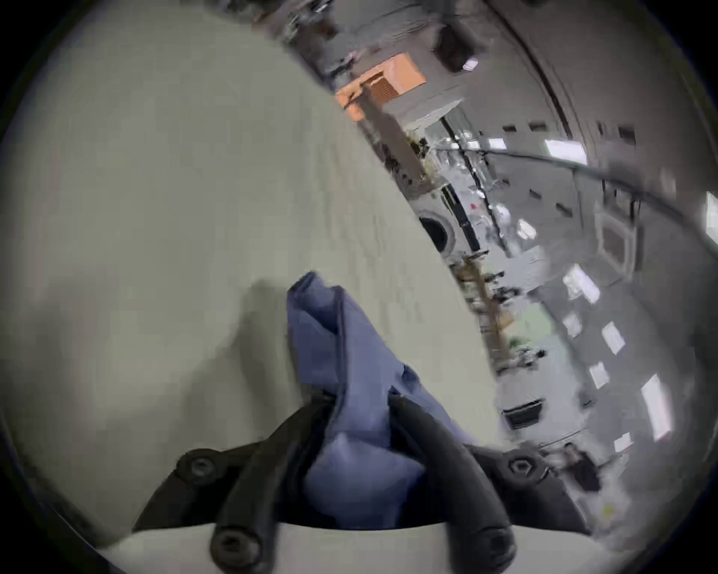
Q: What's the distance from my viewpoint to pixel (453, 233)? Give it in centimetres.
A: 142.5 centimetres.
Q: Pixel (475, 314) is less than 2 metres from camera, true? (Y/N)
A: N.
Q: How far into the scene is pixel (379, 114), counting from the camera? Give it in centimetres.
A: 109.8 centimetres.
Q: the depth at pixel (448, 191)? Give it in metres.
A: 1.259 metres.
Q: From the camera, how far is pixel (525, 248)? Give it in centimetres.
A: 594.2 centimetres.
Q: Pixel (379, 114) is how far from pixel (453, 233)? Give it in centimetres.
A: 98.3 centimetres.
